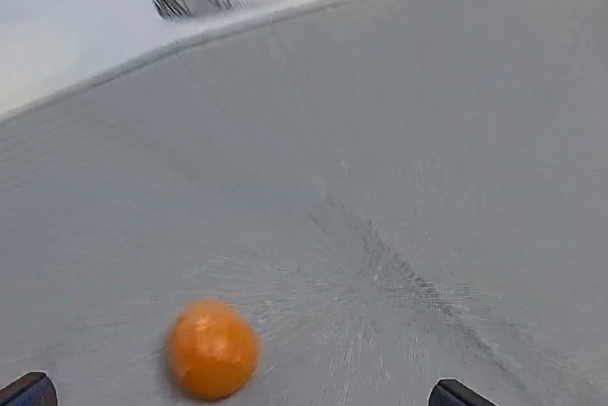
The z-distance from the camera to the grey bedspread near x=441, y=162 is 29.6 cm.
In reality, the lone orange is 3.5 cm wide.
